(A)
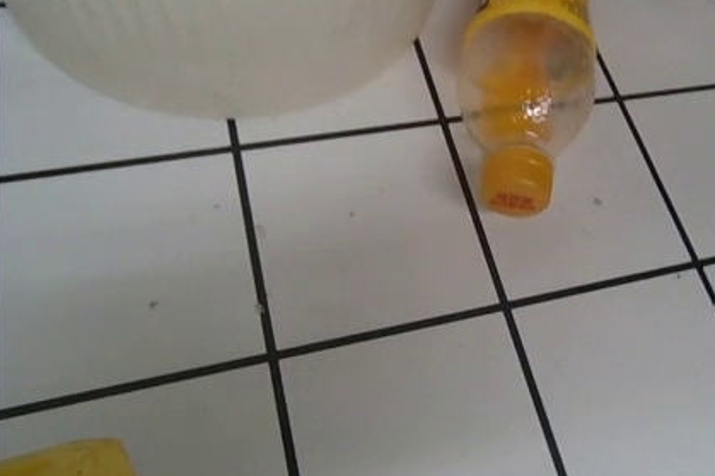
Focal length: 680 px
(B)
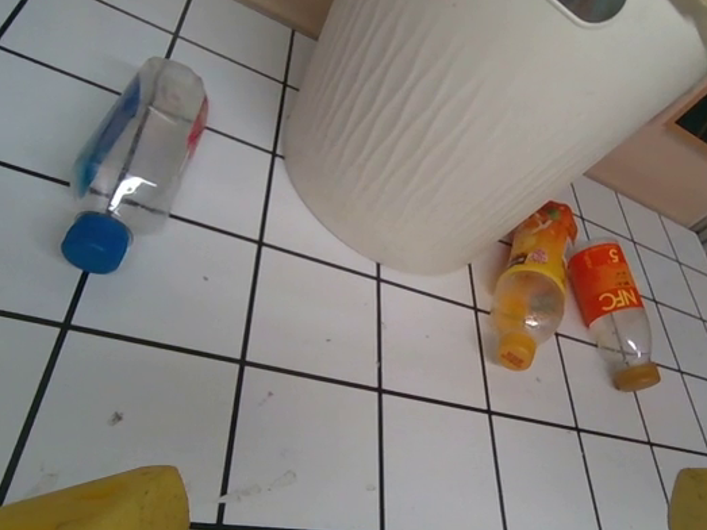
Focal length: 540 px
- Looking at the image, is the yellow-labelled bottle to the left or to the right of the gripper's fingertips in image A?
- Right
